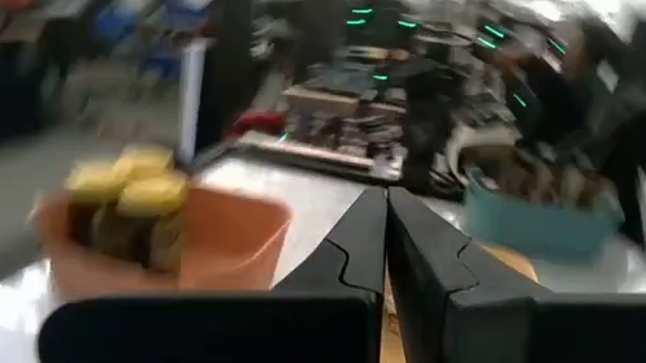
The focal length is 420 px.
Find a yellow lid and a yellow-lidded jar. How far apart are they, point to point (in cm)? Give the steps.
Yellow lid: pixel (155, 195), depth ≈ 34.1 cm
Yellow-lidded jar: pixel (94, 184), depth ≈ 34.9 cm
Offset across the image ≈ 5.6 cm
Depth offset = 34.9 − 34.1 = 0.8 cm
Distance = √(offset across the image² + depth offset²) = √(5.6² + 0.8²) = 5.7 cm
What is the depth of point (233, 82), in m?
3.240
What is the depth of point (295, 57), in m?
3.924
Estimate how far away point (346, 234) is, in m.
0.076
